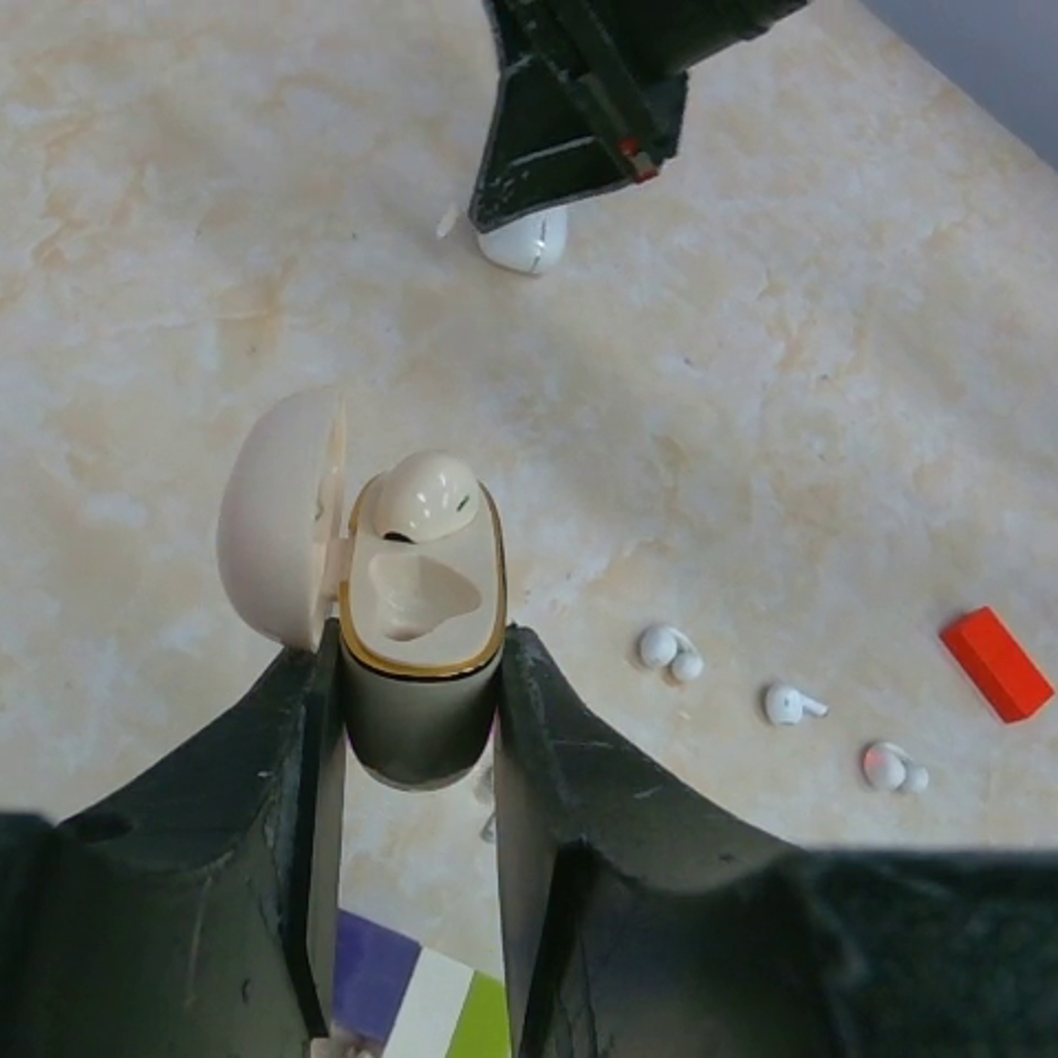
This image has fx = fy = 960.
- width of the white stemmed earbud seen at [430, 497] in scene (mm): 16
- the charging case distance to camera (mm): 127
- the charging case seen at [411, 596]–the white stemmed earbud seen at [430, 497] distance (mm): 16
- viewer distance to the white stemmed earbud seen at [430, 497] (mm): 136
